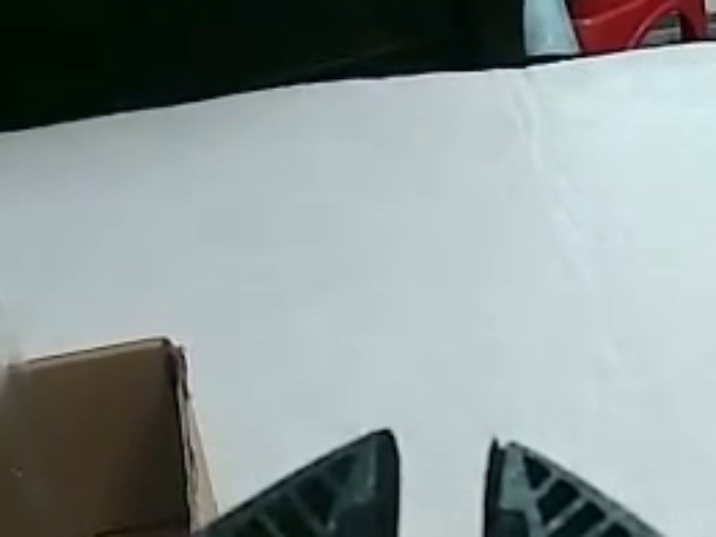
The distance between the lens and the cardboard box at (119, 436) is 27 cm.
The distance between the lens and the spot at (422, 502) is 29 cm.
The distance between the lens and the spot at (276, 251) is 38 cm.
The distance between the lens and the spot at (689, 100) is 43 cm.
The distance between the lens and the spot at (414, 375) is 33 cm.
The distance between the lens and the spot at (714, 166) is 39 cm.
